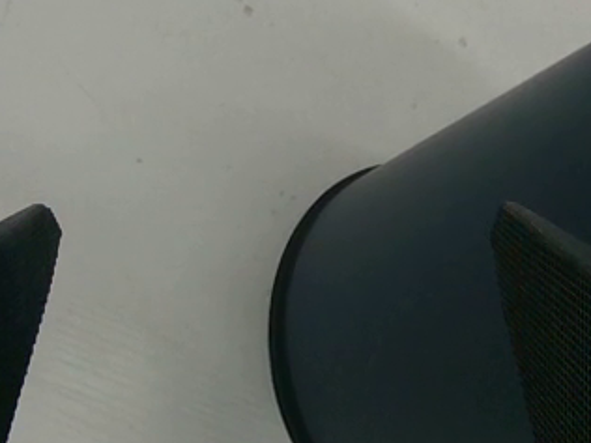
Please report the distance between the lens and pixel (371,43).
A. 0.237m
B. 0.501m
B
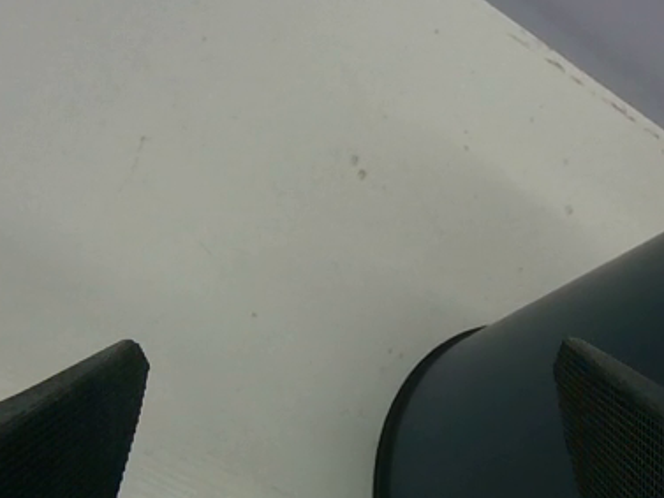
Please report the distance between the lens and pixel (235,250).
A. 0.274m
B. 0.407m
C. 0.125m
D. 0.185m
B
